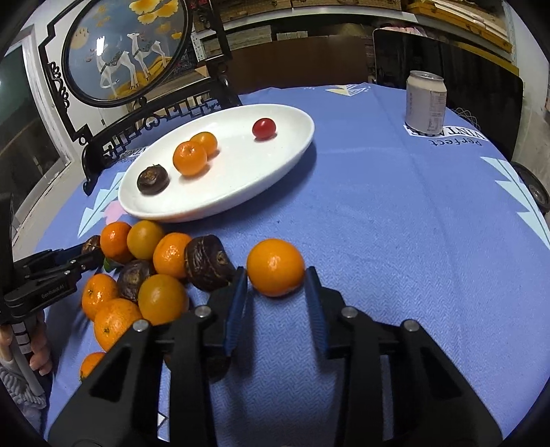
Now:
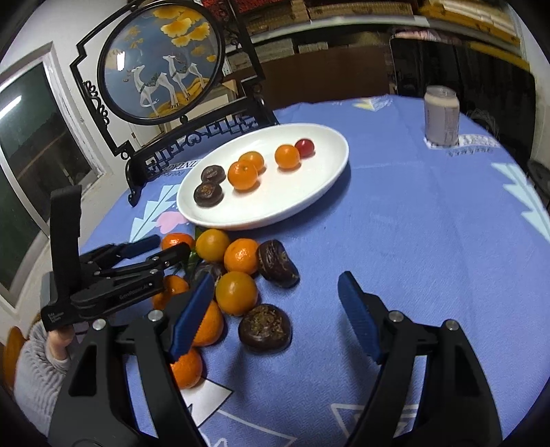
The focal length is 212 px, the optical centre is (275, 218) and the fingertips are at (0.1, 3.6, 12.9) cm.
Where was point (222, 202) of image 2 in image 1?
[167, 189]
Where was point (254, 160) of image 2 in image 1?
[205, 142]
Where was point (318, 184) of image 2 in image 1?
[273, 168]
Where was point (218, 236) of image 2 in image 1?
[149, 229]
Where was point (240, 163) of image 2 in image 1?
[187, 145]
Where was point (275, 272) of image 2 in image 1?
[204, 278]
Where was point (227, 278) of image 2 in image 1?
[150, 283]
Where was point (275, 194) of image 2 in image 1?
[224, 180]
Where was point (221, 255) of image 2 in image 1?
[151, 252]
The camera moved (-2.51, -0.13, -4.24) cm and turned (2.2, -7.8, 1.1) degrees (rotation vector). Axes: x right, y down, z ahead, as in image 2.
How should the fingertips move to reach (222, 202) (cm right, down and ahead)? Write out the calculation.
Match in image 1: (167, 189)
Lens distortion: too large to triangulate
Depth by eye: about 28.9 cm
Right of the camera = (x - centre x) * depth / focal length = (222 - 275) * 28.9 / 212 = -7.2 cm
Down from the camera = (y - centre y) * depth / focal length = (202 - 218) * 28.9 / 212 = -2.2 cm
From the fingertips = (right, down, depth) - fingertips = (-7.2, -2.2, 28.9) - (0.1, 3.6, 12.9) = (-7.3, -5.8, 16.0) cm
Between the fingers? no
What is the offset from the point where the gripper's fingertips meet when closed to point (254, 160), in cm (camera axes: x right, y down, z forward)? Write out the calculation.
Match in image 1: (205, 142)
Lens distortion: too large to triangulate
Depth by eye: about 29.9 cm
Right of the camera: about -3.0 cm
Down from the camera: about -8.4 cm
From the fingertips = (right, down, depth) - fingertips = (-3.0, -8.4, 29.9) - (0.1, 3.6, 12.9) = (-3.1, -12.0, 17.0) cm
Between the fingers? no
